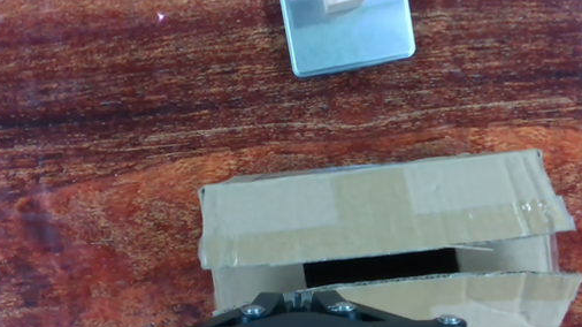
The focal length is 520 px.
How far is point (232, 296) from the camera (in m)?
0.32
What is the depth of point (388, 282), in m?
0.29
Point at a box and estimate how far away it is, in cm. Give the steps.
Location: (419, 235)
Edge pixels: (213, 270), (554, 238)
Span in the image = √((554 − 213)² + (270 − 238)²) = 342 px
True span ≈ 21.1 cm
Distance = focal length × true span / span in the image = 520 × 21.1 / 342 = 32.1 cm
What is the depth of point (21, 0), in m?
0.45
